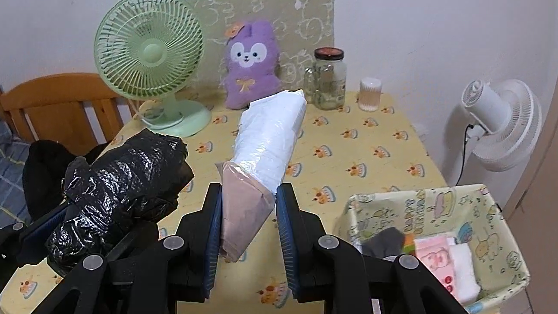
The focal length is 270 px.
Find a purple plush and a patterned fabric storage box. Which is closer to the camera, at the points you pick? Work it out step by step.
Purple plush: pixel (252, 52), depth ≈ 62.3 cm
Patterned fabric storage box: pixel (465, 212), depth ≈ 24.5 cm
Compare the depths: 24.5 < 62.3
Answer: patterned fabric storage box
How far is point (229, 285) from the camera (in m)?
0.279
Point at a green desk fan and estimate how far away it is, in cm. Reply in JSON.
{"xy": [149, 40], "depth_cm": 42.9}
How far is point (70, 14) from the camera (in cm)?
67.5
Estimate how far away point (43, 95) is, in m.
0.818
